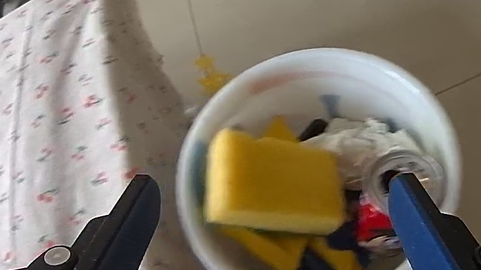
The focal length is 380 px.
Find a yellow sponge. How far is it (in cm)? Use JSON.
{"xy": [267, 182], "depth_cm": 22.5}
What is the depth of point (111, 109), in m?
0.28
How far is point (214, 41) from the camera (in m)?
0.74
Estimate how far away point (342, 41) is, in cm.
68.5
